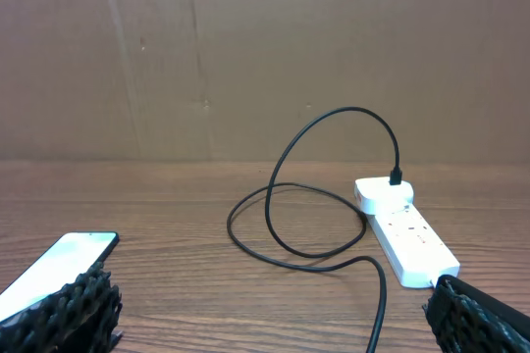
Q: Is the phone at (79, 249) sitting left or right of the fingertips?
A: Left
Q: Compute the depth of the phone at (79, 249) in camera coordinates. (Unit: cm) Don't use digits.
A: Thirty-nine centimetres
